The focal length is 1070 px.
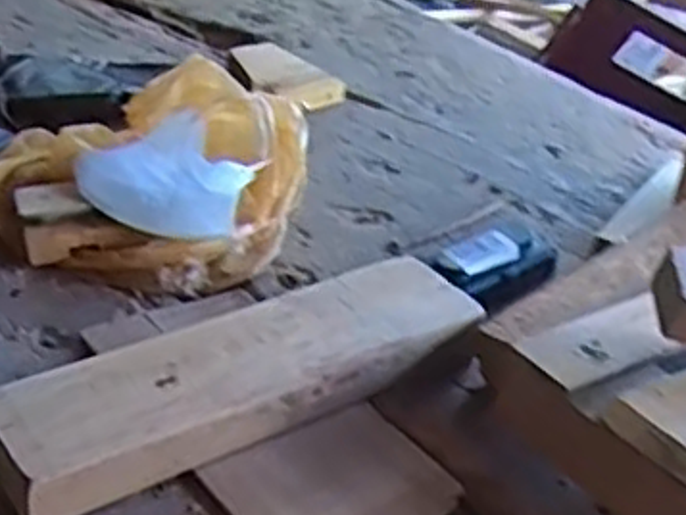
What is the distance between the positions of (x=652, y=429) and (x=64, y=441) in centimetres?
27.6

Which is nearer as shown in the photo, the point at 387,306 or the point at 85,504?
the point at 85,504

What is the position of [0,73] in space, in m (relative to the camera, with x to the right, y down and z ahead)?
(-0.311, -0.167, 0.958)

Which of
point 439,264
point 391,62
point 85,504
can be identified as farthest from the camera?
point 391,62

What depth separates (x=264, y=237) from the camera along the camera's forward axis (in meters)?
0.739

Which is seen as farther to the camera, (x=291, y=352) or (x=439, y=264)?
(x=439, y=264)

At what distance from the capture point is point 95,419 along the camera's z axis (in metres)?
0.526

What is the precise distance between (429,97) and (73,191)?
1.200ft

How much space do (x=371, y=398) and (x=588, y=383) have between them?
0.136 metres

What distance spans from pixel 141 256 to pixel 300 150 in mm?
161

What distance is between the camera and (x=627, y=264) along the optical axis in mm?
657

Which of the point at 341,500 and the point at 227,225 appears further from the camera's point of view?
the point at 227,225

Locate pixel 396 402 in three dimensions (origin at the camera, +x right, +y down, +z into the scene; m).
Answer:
(0.031, 0.084, 0.622)

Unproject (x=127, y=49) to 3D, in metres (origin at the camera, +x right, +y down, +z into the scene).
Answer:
(-0.203, -0.196, 1.000)

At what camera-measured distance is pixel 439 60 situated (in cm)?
103.2

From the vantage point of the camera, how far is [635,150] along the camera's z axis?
88.1 cm

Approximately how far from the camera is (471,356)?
636mm

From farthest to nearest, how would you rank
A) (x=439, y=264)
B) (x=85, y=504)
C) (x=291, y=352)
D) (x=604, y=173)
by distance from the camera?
1. (x=604, y=173)
2. (x=439, y=264)
3. (x=291, y=352)
4. (x=85, y=504)

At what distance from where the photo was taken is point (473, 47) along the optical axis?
107.0 cm

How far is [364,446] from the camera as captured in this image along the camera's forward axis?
1.890 feet

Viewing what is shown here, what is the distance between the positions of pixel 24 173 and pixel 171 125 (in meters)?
0.113

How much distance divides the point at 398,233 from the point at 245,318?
200mm

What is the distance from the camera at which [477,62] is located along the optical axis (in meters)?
1.037
